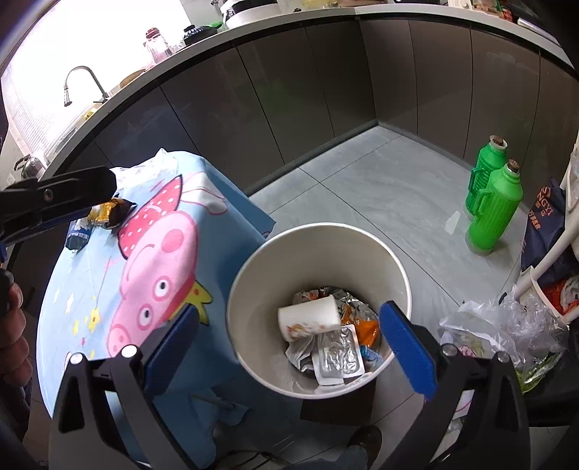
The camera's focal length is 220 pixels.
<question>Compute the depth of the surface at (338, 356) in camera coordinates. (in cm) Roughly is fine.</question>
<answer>Close to 29 centimetres.</answer>
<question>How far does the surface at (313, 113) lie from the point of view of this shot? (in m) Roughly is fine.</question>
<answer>I'd estimate 0.99 metres.</answer>
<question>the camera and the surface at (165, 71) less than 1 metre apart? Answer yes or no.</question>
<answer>yes</answer>
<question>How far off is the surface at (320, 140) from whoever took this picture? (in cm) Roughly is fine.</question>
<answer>Around 112 centimetres.</answer>
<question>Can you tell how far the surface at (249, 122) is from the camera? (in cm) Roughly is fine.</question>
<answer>It's 87 centimetres away.</answer>
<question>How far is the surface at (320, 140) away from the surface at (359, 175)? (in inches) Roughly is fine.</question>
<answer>Roughly 12 inches.</answer>
